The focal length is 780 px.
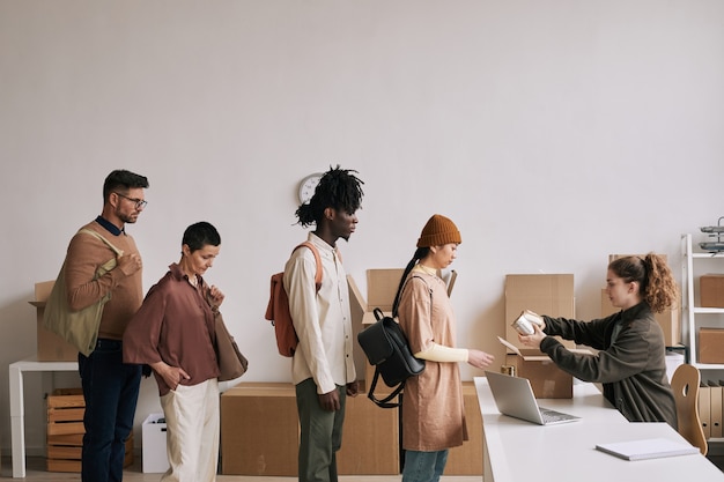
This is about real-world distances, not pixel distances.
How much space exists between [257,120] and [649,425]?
3.17 metres

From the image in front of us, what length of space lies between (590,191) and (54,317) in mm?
3182

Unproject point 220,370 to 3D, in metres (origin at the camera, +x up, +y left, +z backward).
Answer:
(-0.56, 0.62, -3.39)

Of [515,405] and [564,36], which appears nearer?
[515,405]

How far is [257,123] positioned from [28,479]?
8.48 ft

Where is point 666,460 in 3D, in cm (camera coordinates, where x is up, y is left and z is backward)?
(-66, -92, -234)

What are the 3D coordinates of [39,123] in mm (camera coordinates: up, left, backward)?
(782, 2134, -5145)

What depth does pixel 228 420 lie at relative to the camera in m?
4.66

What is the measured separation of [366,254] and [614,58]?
197 centimetres

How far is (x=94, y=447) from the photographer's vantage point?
3430mm

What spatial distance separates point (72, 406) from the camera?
15.7ft

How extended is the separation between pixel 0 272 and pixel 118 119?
1.28 metres

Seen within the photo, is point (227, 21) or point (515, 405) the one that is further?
point (227, 21)

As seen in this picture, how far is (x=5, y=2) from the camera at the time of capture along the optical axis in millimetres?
5172

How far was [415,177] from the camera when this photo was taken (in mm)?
4930

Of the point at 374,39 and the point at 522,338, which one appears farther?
the point at 374,39

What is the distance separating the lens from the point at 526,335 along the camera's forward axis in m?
3.19

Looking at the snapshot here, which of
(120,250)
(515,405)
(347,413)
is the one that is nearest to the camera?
(515,405)

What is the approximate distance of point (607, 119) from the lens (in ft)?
15.9

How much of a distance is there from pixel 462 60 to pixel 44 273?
3.05 m

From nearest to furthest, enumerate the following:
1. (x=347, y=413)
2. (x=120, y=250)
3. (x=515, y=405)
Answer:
(x=515, y=405), (x=120, y=250), (x=347, y=413)

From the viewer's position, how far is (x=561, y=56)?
15.9ft

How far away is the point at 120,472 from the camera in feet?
11.9
